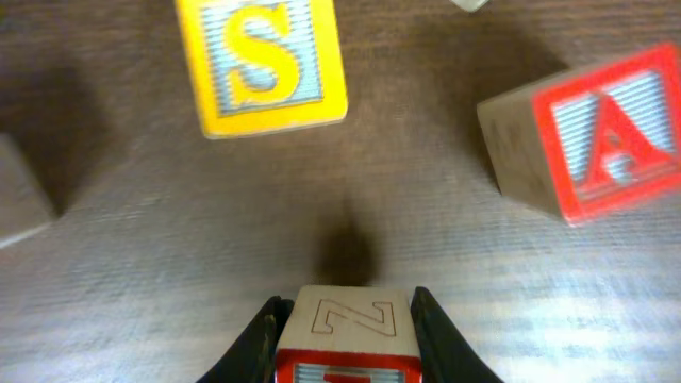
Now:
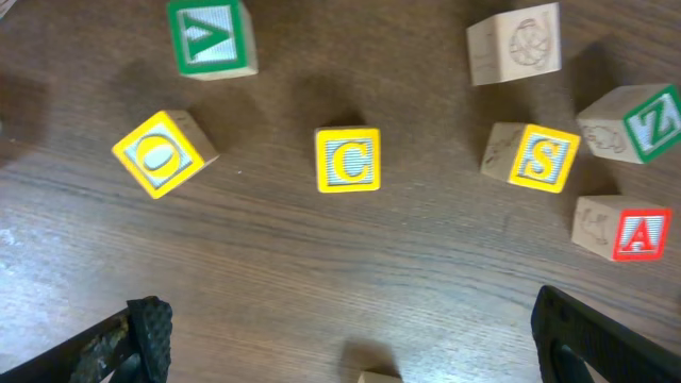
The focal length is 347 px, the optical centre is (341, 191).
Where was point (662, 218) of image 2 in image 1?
[654, 74]
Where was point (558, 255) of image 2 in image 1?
[490, 236]
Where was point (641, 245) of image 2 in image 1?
[627, 160]
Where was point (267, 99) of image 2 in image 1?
out of view
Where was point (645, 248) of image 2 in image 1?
[645, 164]
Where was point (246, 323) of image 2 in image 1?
out of view
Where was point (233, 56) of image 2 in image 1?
out of view
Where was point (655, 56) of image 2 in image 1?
out of view
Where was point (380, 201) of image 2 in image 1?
[102, 255]
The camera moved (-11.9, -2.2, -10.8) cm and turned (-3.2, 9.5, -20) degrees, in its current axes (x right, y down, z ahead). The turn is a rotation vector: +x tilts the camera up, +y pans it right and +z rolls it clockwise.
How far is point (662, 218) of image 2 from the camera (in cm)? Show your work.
In image 1: (654, 74)
Lens distortion: small
Corrected for the turn = (654, 74) rotated by (3.2, -9.5, 20) degrees = (586, 161)
Parallax in x = 586 − 662 = -76 px
Pixels from centre = 586 − 341 = 245 px
Depth = (focal length × move right − pixels from centre × move ahead) ÷ parallax = (347 × (-11.9) − 245 × (-10.8)) ÷ (-76) = (-4129.3 − (-2646)) ÷ (-76) = -1483.3 ÷ (-76) = 19.5 cm
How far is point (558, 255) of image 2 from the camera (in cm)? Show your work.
In image 1: (490, 236)
Lens distortion: small
Corrected for the turn = (490, 236) rotated by (3.2, -9.5, 20) degrees = (407, 251)
Parallax in x = 407 − 558 = -151 px
Pixels from centre = 407 − 341 = 66 px
Depth = (focal length × move right − pixels from centre × move ahead) ÷ parallax = (347 × (-11.9) − 66 × (-10.8)) ÷ (-151) = (-4129.3 − (-712.8)) ÷ (-151) = -3416.5 ÷ (-151) = 22.6 cm
